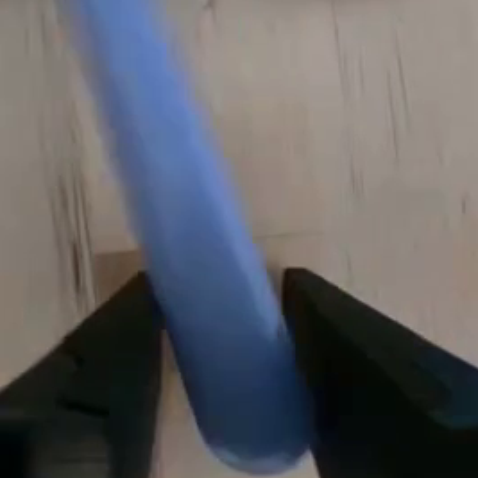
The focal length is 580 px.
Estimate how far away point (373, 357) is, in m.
0.070
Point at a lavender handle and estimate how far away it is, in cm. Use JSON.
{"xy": [231, 344], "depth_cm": 8.4}
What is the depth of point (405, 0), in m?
0.104
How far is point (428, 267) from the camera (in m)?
0.105
